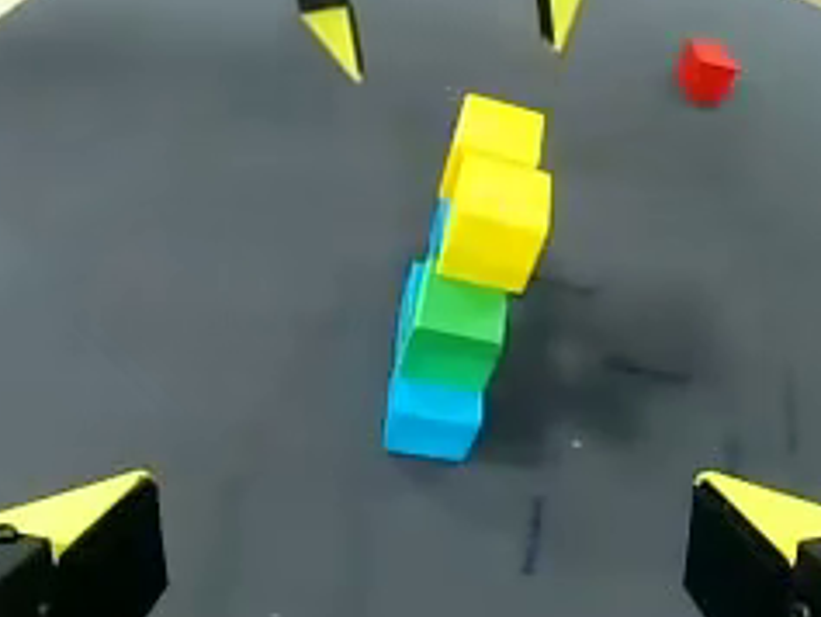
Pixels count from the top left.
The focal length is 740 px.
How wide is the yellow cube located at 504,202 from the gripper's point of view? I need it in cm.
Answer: 3.1
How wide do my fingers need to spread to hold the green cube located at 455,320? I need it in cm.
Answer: 3.2
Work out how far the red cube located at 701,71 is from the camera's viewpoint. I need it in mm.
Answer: 465
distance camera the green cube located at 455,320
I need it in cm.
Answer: 23.3
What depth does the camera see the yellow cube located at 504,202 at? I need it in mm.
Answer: 231
